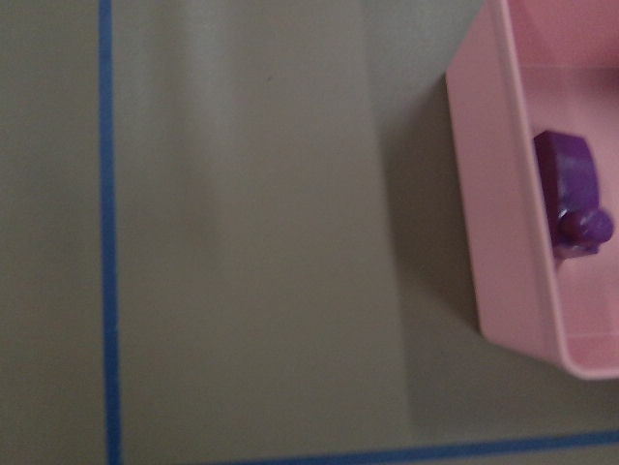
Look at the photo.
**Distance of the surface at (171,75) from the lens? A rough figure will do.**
About 13 inches

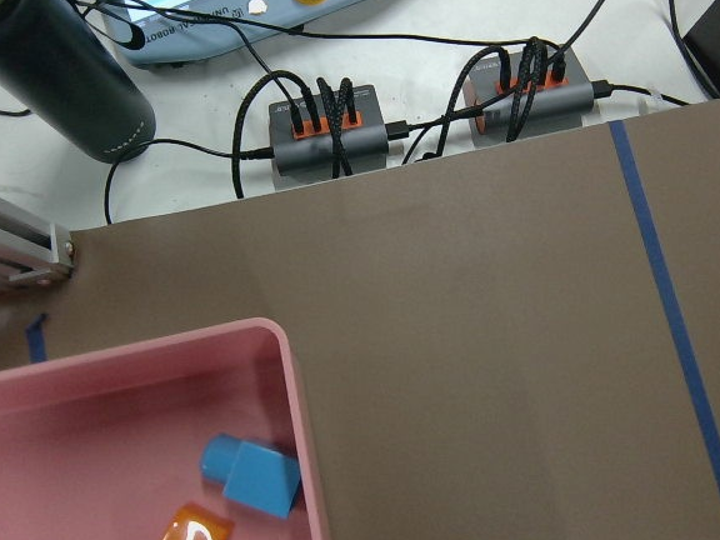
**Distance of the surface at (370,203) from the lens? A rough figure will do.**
About 15 inches

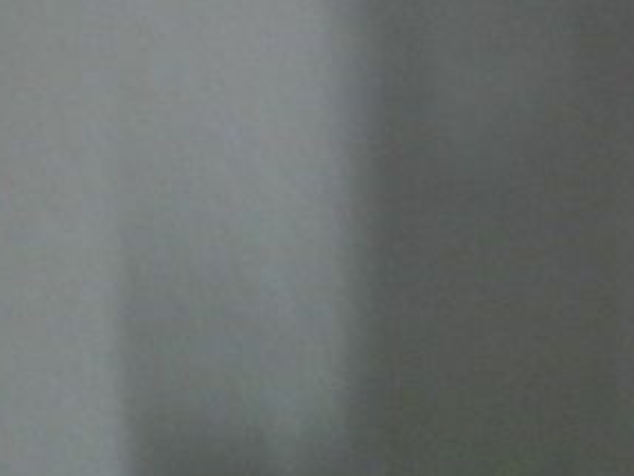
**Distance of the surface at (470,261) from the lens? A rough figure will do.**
About 7 inches

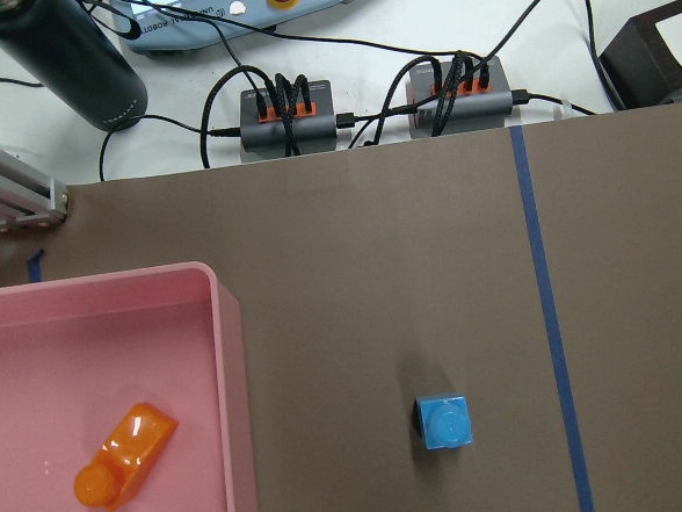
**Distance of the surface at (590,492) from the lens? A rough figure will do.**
About 15 inches

